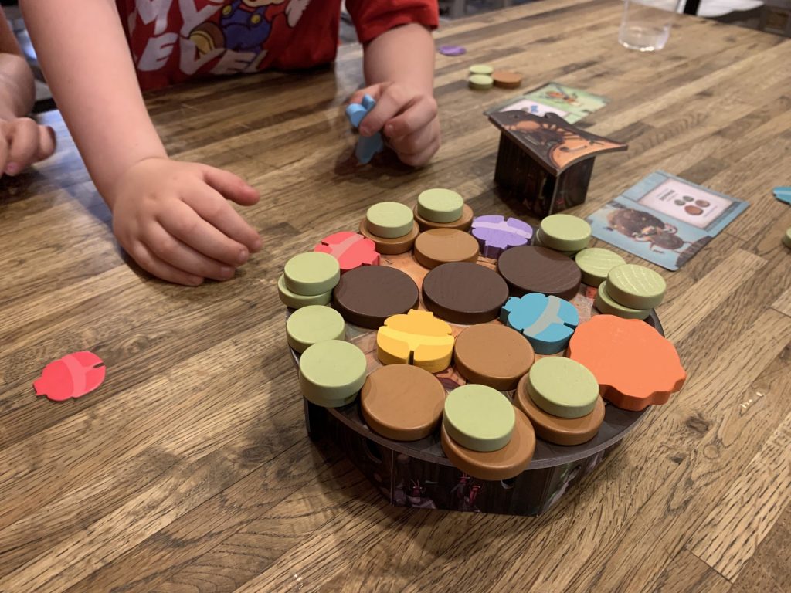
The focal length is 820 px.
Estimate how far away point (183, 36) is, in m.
0.74
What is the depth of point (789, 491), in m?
0.39
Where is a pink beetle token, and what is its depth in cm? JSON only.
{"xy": [70, 376], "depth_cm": 42.9}
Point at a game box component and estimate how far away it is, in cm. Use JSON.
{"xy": [546, 160], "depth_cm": 54.1}
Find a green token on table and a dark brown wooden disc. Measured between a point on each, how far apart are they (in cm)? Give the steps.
Green token on table: at (479, 418), depth: about 34.2 cm
Dark brown wooden disc: at (374, 295), depth: about 41.0 cm
Difference across the image: about 6.8 cm
Depth difference = 41.0 - 34.2 = 6.8 cm
Straight-line distance = sqrt(difference across the image^2 + depth difference^2) = sqrt(6.8^2 + 6.8^2) = 9.6 cm
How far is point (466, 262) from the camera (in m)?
0.44
